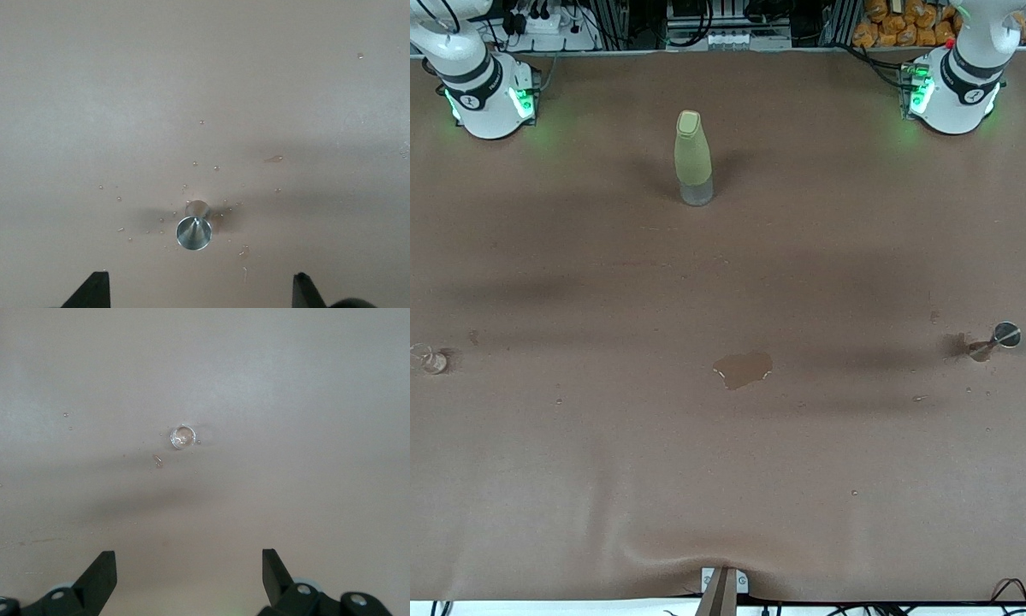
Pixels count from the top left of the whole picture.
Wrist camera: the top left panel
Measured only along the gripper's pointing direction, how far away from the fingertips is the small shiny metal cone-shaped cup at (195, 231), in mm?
267 millimetres along the approach axis.
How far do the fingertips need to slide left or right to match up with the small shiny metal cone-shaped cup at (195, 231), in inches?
Roughly 1.0 inches to the left.
